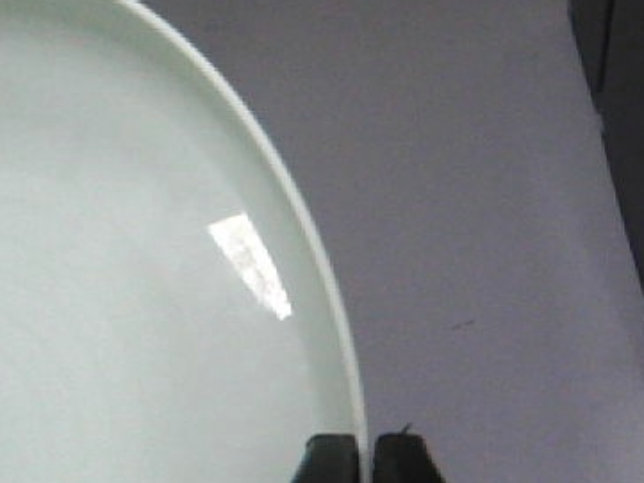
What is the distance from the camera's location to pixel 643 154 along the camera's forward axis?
1297 mm

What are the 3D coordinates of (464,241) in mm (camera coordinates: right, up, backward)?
(250, 0, -1531)

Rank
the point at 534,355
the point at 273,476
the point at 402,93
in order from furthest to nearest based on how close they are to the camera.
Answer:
the point at 402,93 → the point at 534,355 → the point at 273,476

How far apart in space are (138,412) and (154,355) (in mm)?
11

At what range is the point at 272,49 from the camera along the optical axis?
2000 millimetres

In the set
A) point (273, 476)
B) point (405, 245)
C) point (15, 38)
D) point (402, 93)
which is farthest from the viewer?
point (402, 93)

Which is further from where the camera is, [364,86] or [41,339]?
[364,86]

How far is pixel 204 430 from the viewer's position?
16.5cm

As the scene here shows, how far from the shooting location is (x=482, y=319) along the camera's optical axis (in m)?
1.413

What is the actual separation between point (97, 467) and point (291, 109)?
5.575 feet

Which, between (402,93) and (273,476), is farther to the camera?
(402,93)

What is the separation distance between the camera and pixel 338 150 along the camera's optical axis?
173.7 cm

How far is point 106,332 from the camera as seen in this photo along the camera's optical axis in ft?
0.576

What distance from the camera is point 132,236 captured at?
0.179 meters

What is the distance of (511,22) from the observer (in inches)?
75.22

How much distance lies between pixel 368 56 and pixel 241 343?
71.44 inches

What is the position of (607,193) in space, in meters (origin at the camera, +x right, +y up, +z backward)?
(0.508, 0.086, -1.550)

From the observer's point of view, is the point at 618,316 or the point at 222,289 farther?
the point at 618,316

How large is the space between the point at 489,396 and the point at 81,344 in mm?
1184

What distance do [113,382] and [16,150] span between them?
0.180 ft

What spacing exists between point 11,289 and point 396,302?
1.307 metres

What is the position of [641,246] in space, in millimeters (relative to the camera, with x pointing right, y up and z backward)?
(496, -8, -1348)

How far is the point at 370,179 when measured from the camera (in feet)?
5.503
